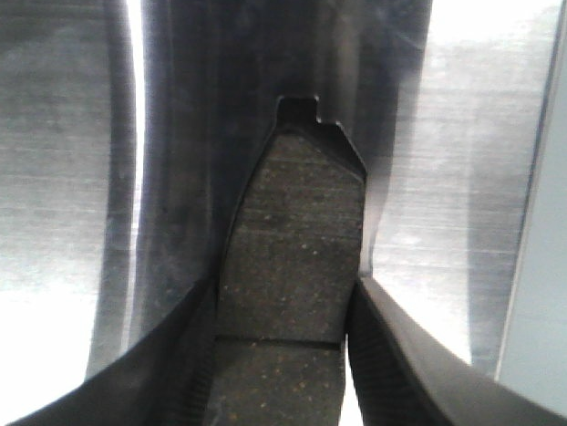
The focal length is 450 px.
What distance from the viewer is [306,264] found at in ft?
0.37

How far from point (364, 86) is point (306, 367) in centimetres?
7.4

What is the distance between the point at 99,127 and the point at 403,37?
82 mm

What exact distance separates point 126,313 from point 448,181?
0.329 ft

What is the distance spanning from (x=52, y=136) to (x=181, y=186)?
0.04m

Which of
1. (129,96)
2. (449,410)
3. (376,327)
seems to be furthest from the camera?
(129,96)

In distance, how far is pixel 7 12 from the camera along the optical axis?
4.44 inches

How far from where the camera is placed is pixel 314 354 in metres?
0.12

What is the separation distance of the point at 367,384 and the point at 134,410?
0.06 m

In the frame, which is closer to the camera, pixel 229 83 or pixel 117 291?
pixel 229 83

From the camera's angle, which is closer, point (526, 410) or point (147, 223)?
point (526, 410)

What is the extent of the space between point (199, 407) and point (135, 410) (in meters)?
0.03

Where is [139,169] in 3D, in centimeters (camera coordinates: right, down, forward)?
(-3.9, -1.2, 12.3)

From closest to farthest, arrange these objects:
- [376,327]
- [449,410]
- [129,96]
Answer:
[449,410]
[376,327]
[129,96]

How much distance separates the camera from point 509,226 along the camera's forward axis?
124mm

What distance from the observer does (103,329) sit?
139 millimetres

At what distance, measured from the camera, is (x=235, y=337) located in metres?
0.12

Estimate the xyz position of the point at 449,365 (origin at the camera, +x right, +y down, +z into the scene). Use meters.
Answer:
(0.029, 0.026, 0.079)

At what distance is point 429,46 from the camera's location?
11.1 centimetres

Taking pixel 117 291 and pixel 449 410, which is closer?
pixel 449 410

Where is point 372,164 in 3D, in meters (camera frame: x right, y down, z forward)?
(0.024, -0.013, 0.119)

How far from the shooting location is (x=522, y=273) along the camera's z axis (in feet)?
0.42

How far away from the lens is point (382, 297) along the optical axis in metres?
0.11
